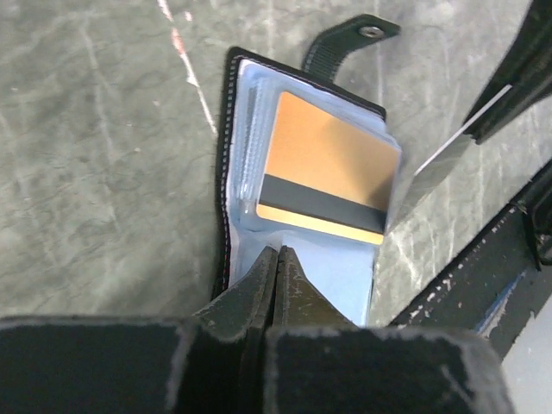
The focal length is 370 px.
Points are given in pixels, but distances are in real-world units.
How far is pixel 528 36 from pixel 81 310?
18.4cm

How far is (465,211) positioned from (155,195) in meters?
0.235

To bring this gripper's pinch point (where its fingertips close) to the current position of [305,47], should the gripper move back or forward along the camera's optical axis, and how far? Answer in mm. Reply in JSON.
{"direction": "forward", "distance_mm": 39}

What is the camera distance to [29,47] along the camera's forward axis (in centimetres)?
12.4

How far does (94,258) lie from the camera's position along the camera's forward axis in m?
0.136

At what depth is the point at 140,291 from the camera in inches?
5.73

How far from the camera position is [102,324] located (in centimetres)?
3.5

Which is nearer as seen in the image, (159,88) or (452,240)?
(159,88)

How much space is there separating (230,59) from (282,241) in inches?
3.26

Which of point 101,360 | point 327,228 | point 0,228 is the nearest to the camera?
point 101,360

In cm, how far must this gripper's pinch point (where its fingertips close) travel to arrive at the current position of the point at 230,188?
3.5

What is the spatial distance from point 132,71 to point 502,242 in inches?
12.56

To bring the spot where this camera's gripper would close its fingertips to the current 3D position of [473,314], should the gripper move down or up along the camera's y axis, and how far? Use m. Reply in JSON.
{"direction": "down", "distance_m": 0.069}

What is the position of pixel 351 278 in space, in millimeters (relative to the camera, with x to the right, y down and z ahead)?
(40, 38, 195)

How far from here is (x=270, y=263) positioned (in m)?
0.120

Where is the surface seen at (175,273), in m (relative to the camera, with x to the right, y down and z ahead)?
(-0.041, 0.027, 0.153)

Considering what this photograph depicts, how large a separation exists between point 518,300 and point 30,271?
14.80 inches

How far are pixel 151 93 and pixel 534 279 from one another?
0.386m

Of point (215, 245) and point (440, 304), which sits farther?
point (440, 304)

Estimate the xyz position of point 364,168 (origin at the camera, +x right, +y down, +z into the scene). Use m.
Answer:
(0.045, -0.019, 0.187)

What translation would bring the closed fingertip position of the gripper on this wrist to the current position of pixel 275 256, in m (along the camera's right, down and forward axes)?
(-0.002, -0.001, -0.021)

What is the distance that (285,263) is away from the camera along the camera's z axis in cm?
11.9

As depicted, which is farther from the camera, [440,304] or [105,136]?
[440,304]

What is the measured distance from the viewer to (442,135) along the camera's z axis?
26.1 cm

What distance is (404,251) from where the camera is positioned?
238 millimetres

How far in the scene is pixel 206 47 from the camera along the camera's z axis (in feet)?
0.519

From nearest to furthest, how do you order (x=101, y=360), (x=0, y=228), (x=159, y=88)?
1. (x=101, y=360)
2. (x=0, y=228)
3. (x=159, y=88)
